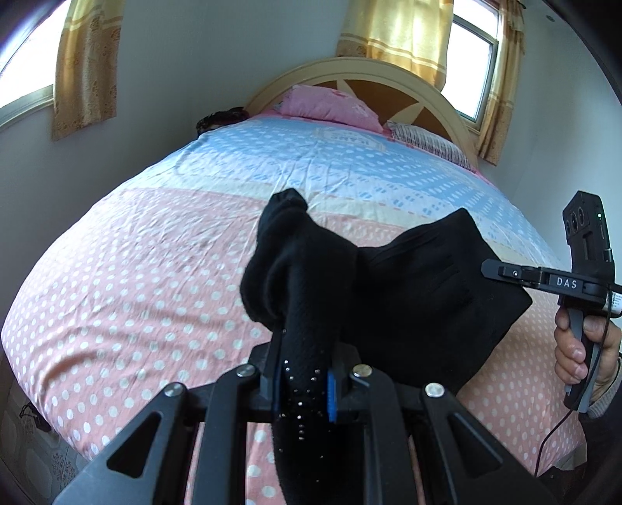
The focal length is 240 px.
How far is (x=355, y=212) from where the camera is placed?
0.405 metres

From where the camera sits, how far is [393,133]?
1292mm

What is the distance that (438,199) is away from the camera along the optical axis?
0.563 m

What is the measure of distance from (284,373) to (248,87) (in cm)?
195.4

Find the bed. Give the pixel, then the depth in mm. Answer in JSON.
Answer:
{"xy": [136, 279], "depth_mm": 220}

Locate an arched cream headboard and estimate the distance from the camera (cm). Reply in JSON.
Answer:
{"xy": [427, 91], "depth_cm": 122.4}

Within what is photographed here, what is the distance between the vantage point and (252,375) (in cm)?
7.6

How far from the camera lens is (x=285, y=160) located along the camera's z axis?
559 mm

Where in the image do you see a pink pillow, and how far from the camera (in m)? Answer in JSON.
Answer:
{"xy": [331, 102], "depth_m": 1.108}

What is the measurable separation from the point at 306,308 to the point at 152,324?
16.8cm

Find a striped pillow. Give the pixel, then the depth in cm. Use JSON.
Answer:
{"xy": [427, 141], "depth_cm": 123.7}

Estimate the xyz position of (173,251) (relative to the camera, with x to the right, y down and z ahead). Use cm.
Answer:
(-16.0, -1.8, 26.3)

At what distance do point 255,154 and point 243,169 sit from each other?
0.394ft

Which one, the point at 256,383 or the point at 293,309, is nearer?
the point at 256,383

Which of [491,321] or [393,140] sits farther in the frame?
[393,140]

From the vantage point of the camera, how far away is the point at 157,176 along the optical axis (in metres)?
0.419

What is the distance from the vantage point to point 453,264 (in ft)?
0.600

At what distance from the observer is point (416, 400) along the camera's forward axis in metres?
0.066

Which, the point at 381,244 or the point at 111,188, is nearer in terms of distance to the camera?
the point at 381,244

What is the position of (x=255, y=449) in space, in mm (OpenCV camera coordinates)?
(-34, 132, 131)

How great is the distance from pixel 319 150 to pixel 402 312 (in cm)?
66.4
